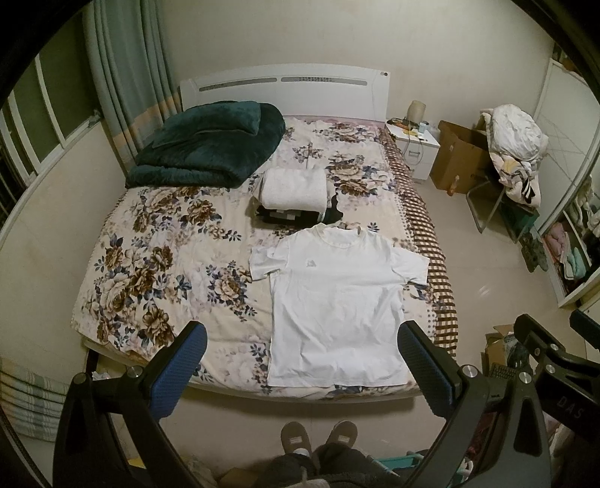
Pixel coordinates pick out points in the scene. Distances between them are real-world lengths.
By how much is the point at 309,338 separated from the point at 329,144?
1.29 m

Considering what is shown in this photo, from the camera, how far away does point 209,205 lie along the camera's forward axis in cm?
110.3

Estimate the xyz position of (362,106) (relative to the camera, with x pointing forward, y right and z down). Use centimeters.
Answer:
(172.5, 55.2, -134.9)

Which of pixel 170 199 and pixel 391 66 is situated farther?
pixel 391 66

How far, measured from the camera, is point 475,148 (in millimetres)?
1496

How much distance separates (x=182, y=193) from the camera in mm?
1164

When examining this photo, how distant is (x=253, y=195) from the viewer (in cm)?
111.3

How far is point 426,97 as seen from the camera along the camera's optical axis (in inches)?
62.45

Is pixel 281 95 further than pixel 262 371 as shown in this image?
Yes

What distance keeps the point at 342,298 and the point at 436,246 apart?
21.93 inches

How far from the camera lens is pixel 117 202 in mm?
1139

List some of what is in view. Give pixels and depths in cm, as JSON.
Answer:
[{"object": "white T-shirt", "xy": [338, 300], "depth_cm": 80.5}, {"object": "dark green blanket", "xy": [210, 145], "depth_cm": 116.5}, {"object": "bed", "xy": [158, 263], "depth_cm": 89.6}]

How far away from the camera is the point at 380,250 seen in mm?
923

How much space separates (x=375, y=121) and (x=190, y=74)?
1853 mm

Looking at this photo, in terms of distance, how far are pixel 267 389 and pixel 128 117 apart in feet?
6.52

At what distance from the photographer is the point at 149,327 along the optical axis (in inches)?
29.02

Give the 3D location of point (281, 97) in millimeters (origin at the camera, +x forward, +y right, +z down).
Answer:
(1716, -177, -1412)

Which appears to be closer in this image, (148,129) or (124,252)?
(124,252)
